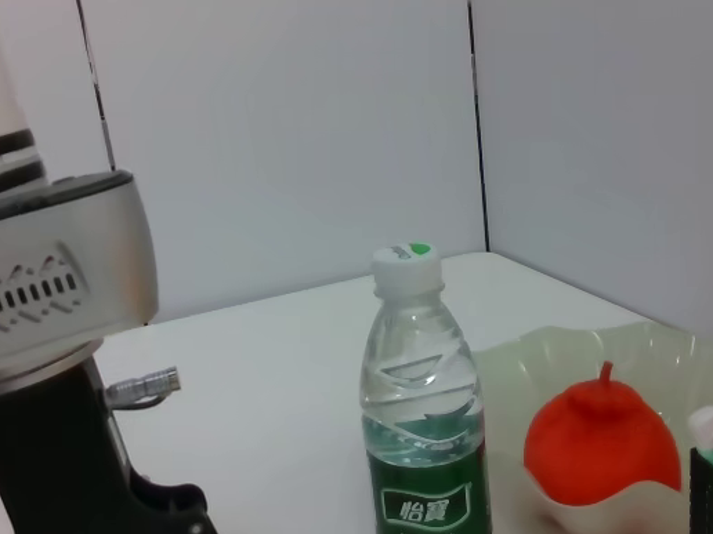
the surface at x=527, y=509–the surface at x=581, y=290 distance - 39.3cm
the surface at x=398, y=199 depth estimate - 94.3cm
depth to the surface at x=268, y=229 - 90.3cm
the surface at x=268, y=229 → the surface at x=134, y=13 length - 25.3cm
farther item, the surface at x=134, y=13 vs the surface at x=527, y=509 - the surface at x=134, y=13
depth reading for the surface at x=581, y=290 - 82.3cm
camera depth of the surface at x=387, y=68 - 89.7cm
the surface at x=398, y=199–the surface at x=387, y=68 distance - 14.6cm
